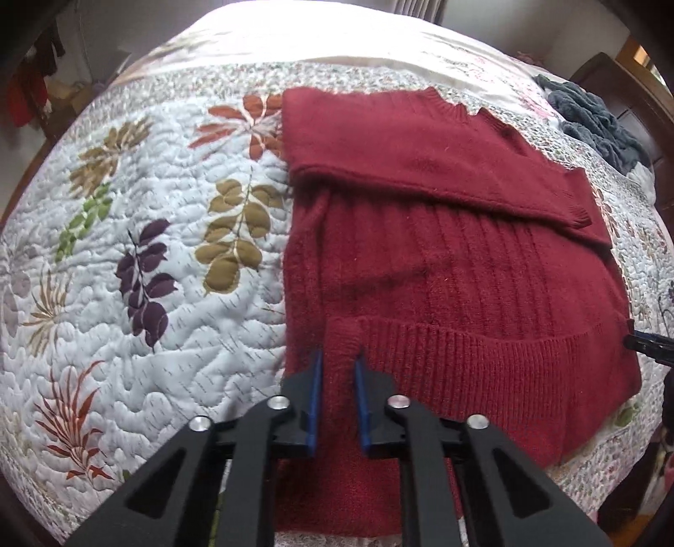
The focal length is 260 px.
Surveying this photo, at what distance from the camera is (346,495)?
0.321ft

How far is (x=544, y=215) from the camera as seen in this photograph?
215 millimetres

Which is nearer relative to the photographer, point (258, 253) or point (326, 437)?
point (326, 437)

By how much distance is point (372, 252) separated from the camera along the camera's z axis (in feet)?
0.535

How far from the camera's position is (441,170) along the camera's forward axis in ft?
0.702

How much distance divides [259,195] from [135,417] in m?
0.174

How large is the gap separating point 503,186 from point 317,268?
0.229 meters

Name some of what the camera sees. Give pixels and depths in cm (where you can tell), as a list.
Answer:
- grey fluffy cloth [589, 114]
- dark red knitted sweater [455, 261]: 17.1 cm
- quilted bedspread [138, 219]: 14.9 cm

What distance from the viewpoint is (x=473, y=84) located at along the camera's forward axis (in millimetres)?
394

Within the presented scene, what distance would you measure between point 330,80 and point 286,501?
1.544 feet

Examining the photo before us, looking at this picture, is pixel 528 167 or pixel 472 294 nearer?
pixel 472 294

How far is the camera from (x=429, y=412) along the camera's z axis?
2.76 inches

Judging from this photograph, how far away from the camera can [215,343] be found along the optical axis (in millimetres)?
127

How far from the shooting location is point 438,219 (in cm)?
18.5

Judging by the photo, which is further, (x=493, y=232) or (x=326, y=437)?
(x=493, y=232)

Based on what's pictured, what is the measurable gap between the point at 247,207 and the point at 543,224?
0.983ft

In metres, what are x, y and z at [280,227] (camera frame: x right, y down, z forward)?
(-0.039, -0.041, 0.172)

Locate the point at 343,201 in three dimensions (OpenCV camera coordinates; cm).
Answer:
(0.4, -6.0, 17.6)
